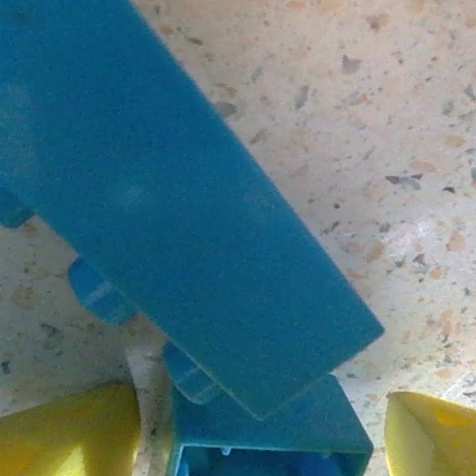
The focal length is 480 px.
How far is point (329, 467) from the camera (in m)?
0.08
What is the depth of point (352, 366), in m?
0.10
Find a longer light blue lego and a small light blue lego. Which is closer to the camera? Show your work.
Longer light blue lego: at (144, 153), depth ~ 4.4 cm
Small light blue lego: at (273, 439), depth ~ 7.5 cm
Depths: 4.4 < 7.5
Closer to the camera: longer light blue lego
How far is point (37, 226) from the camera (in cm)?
7.6
